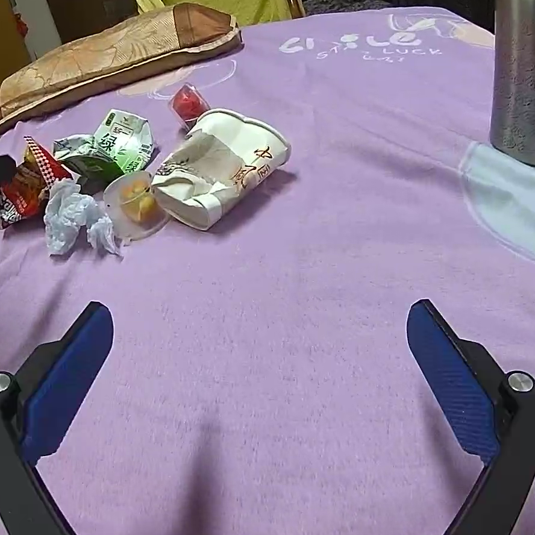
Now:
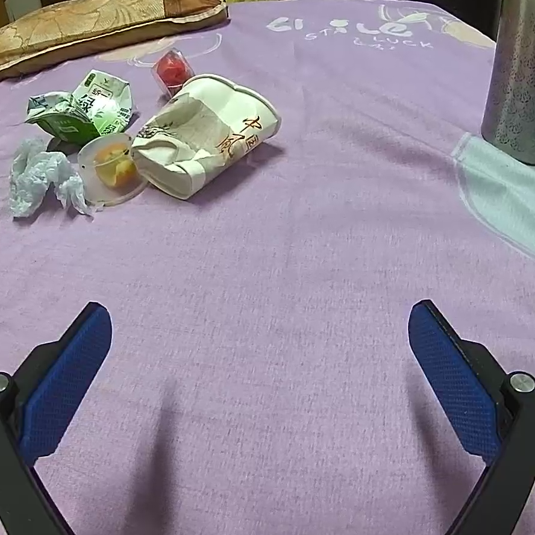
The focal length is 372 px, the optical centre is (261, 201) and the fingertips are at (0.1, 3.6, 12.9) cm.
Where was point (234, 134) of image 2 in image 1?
[246, 166]
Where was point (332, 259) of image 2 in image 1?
[340, 278]
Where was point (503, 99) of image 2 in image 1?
[506, 104]
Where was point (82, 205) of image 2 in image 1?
[111, 244]
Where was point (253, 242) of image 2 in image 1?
[267, 265]
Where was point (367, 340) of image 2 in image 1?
[372, 353]
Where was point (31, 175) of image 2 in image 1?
[63, 217]
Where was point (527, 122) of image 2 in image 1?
[531, 125]
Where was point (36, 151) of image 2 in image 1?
[67, 192]
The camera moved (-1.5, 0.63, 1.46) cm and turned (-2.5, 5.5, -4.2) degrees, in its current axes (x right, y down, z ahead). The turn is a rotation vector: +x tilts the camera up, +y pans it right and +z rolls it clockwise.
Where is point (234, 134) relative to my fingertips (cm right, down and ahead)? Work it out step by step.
Same point in image 1: (246, 166)
Lens distortion: small
Corrected for the turn = (246, 166) rotated by (2.5, -5.5, 4.2) degrees = (213, 147)
Shift in x = 213 - 234 = -21 px
Pixels from centre = 213 - 261 = -48 px
Depth = (focal length * move right - pixels from centre * move ahead) / shift = (372 * (-1.5) - (-48) * 1.46) / (-21) = (-558 - (-70.08)) / (-21) = -487.92 / (-21) = 23.2 cm
Right of the camera = (x - centre x) * depth / focal length = (234 - 261) * 23.2 / 372 = -1.7 cm
Down from the camera = (y - centre y) * depth / focal length = (134 - 201) * 23.2 / 372 = -4.2 cm
Offset = (right, down, depth) - fingertips = (-1.7, -4.2, 23.2) - (0.1, 3.6, 12.9) = (-1.8, -7.8, 10.3) cm
Between the fingers? no
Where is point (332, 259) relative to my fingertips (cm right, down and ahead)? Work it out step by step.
Same point in image 1: (340, 278)
Lens distortion: small
Corrected for the turn = (340, 278) rotated by (2.5, -5.5, 4.2) degrees = (298, 264)
Shift in x = 298 - 332 = -34 px
Pixels from centre = 298 - 261 = 37 px
Depth = (focal length * move right - pixels from centre * move ahead) / shift = (372 * (-1.5) - 37 * 1.46) / (-34) = (-558 - 54.02) / (-34) = -612.02 / (-34) = 18.0 cm
Right of the camera = (x - centre x) * depth / focal length = (332 - 261) * 18.0 / 372 = 3.4 cm
Down from the camera = (y - centre y) * depth / focal length = (259 - 201) * 18.0 / 372 = 2.8 cm
Offset = (right, down, depth) - fingertips = (3.4, 2.8, 18.0) - (0.1, 3.6, 12.9) = (3.3, -0.8, 5.1) cm
Between the fingers? no
